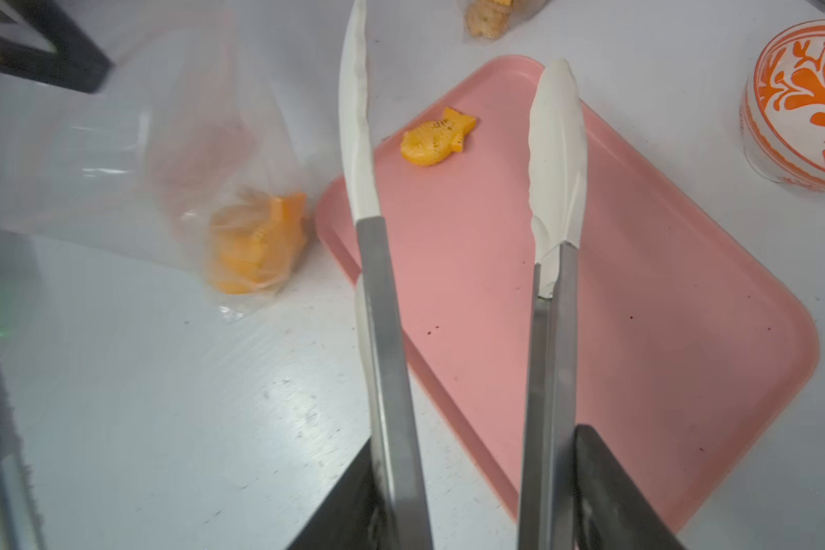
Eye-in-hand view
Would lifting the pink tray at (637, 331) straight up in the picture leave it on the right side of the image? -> Yes.
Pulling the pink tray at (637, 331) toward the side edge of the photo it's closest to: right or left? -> Right.
